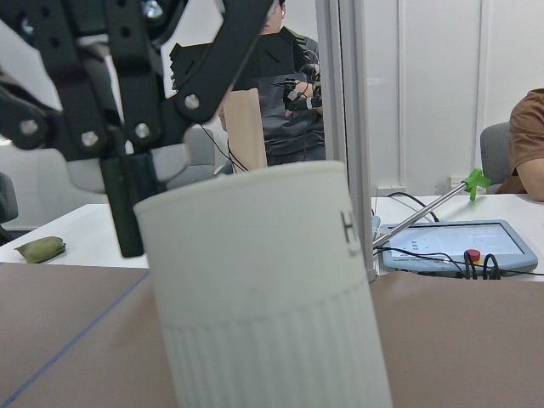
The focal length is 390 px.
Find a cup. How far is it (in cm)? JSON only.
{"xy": [253, 251], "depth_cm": 10.2}
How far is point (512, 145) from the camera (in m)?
1.193
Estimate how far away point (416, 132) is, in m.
2.360
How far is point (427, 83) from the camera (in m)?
2.254
